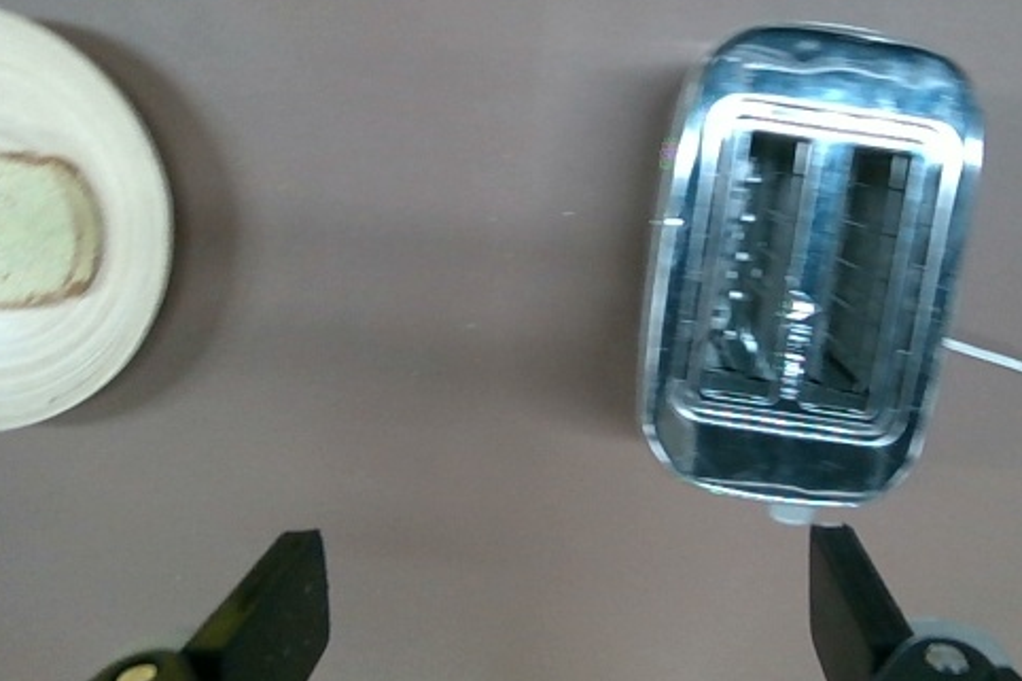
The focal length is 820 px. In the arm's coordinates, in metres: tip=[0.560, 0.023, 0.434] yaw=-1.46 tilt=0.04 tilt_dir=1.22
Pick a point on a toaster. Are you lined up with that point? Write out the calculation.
Toaster: at (819, 283)
Spot straight below the gripper: (623, 265)
Gap right in the picture ~ 0.106 m
Gap up in the picture ~ 0.012 m (as if seen from straight overhead; perspective puts the point's pixel below the landing spot)
Picture right, in the arm's axes = (cos(yaw), sin(yaw)) = (cos(-1.46), sin(-1.46)) = (0.111, -0.994)
Picture up, in the arm's axes = (-sin(yaw), cos(yaw)) = (0.994, 0.111)
Move = gap right * picture right + gap up * picture up = 0.106 * (0.111, -0.994) + 0.012 * (0.994, 0.111) = (0.024, -0.104) m
New position = tip + move = (0.560, 0.023) + (0.024, -0.104) = (0.584, -0.081) m
Length of the move = sqrt(0.024**2 + (-0.104)**2) = 0.107 m
Lined up (within 0.02 m)? 0.107 >= 0.02, so no
